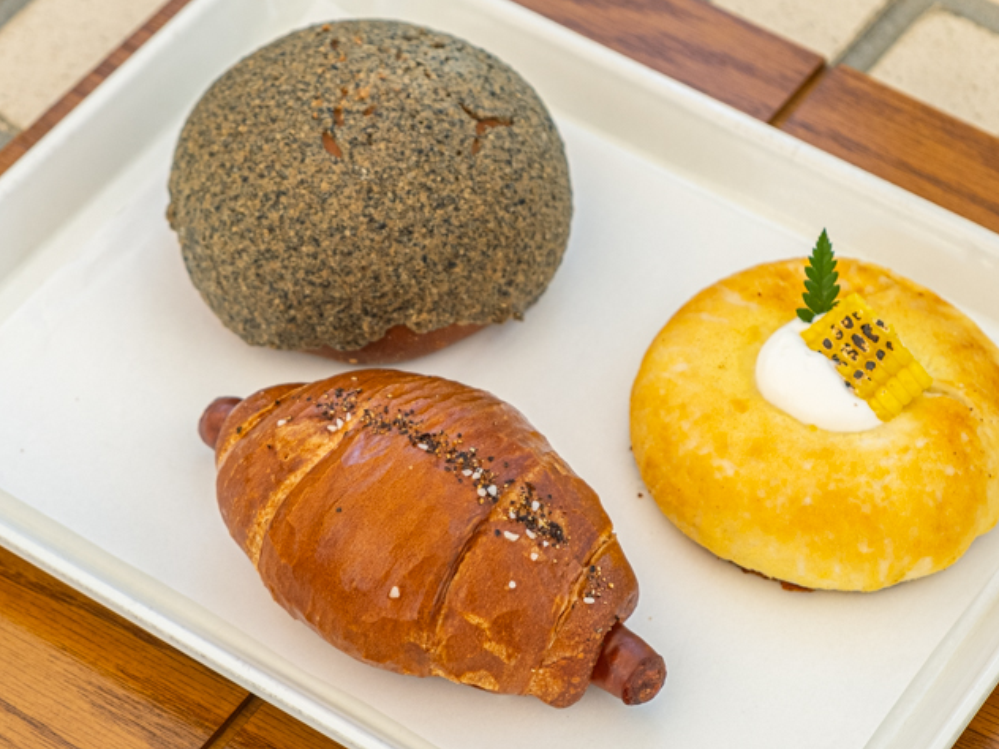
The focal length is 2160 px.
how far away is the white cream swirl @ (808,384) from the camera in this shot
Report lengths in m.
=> The depth is 0.569 m.
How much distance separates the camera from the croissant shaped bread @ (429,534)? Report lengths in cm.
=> Roughly 53.5 cm from the viewpoint.
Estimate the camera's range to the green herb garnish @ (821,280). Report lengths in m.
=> I'd estimate 0.569 m.
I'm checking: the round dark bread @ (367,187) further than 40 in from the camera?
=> No
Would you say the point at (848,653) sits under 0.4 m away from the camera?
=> No
